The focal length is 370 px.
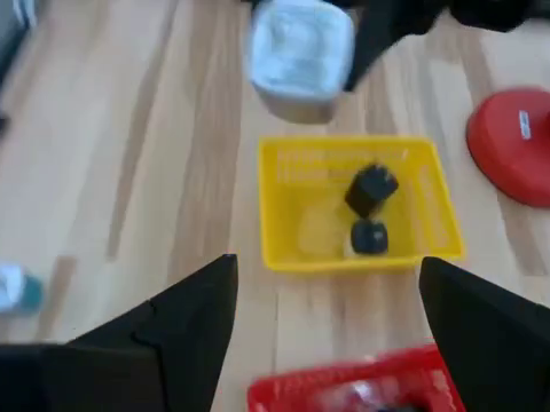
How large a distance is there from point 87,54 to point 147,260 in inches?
9.90

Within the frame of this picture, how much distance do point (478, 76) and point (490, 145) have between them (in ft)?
0.437

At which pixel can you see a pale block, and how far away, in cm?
(296, 47), 10.9 cm

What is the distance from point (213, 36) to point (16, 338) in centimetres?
35.6

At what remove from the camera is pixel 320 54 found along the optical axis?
10.7 cm

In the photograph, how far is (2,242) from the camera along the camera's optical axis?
1.011 feet

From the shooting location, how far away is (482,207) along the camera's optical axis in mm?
356

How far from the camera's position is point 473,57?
461mm

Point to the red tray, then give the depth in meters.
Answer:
(353, 383), 0.248 meters

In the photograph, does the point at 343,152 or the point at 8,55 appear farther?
the point at 8,55

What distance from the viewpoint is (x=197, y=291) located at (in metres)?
0.081

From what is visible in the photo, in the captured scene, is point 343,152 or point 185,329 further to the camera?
point 343,152

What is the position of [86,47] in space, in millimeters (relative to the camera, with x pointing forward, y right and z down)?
(417, -205, -173)

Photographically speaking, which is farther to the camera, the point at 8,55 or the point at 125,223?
the point at 8,55

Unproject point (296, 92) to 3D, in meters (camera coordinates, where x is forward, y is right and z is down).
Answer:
(0.106, 0.006, -0.032)

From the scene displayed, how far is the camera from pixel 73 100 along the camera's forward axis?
0.381 metres

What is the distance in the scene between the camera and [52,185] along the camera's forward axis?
33.5cm

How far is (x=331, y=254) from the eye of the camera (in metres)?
0.320

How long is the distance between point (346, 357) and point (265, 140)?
0.596ft
